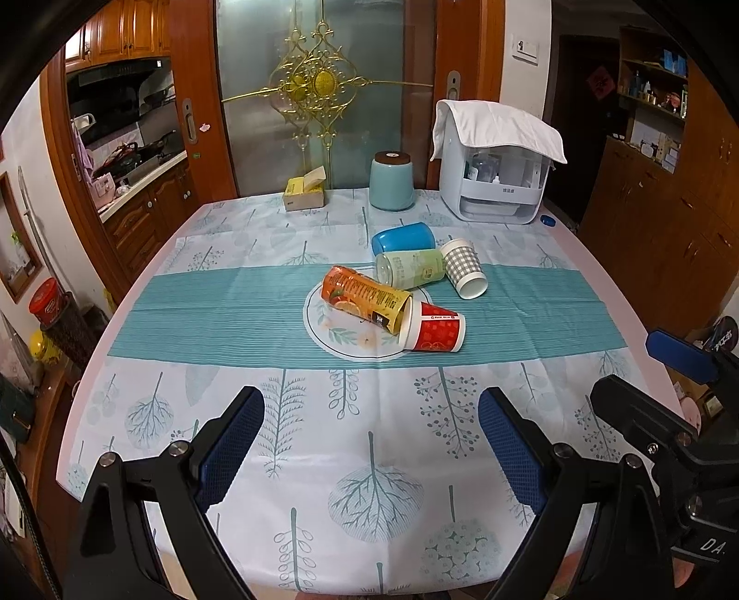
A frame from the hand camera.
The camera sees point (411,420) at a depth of 32.0 cm.
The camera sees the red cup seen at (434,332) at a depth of 35.0 cm.
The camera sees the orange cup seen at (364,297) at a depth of 38.8 cm.
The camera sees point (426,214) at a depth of 67.6 cm.
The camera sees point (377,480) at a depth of 26.8 cm.
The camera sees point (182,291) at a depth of 48.0 cm.
